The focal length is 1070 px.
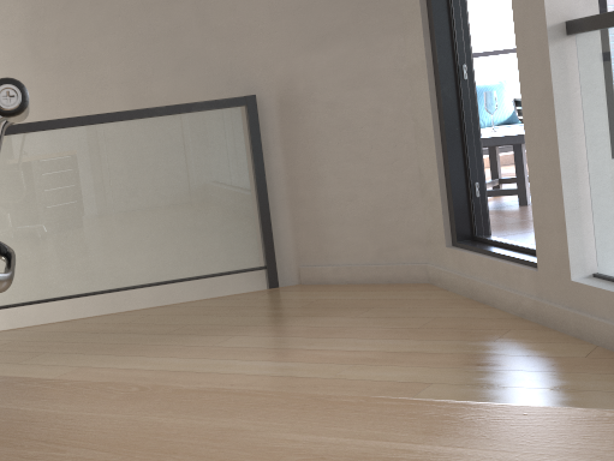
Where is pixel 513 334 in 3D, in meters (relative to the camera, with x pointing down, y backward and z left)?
(0.38, -3.97, -0.75)

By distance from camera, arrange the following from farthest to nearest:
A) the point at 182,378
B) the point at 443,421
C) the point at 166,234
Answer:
the point at 166,234
the point at 182,378
the point at 443,421

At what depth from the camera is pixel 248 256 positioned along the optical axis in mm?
5494

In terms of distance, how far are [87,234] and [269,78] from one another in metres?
1.22

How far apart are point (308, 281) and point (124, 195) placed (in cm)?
104

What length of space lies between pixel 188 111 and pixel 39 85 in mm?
1391

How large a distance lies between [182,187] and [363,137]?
950mm

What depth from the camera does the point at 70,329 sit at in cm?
501

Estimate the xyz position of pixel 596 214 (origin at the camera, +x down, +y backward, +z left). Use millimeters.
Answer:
(-57, -3770, -998)

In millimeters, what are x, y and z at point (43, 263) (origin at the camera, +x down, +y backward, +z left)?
(165, -5231, 1309)

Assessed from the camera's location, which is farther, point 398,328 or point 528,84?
point 398,328

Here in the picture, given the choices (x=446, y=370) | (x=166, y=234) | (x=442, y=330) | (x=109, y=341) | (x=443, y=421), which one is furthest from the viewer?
(x=166, y=234)

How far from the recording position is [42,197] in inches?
205

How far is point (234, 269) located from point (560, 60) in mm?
2284

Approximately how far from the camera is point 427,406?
2.07ft

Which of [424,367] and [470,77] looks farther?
[470,77]

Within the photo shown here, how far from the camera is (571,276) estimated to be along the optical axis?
3.82 metres

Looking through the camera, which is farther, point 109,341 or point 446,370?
point 109,341

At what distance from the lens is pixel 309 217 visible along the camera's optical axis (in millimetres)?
5465

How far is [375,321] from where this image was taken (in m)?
4.45

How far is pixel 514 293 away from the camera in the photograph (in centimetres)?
425

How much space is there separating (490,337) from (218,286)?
221 cm

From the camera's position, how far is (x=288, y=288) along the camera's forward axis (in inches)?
215
